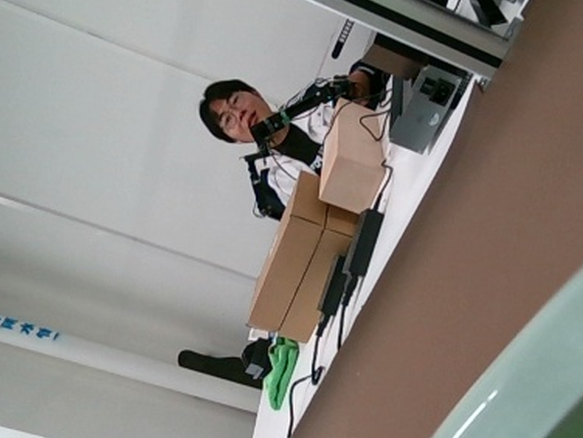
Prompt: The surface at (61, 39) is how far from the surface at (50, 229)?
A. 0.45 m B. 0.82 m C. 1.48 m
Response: B.

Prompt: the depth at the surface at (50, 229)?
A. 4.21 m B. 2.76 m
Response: B.

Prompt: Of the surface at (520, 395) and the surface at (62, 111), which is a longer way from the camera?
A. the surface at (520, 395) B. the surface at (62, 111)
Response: B.

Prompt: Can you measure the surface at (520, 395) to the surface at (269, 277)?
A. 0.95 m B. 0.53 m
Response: A.

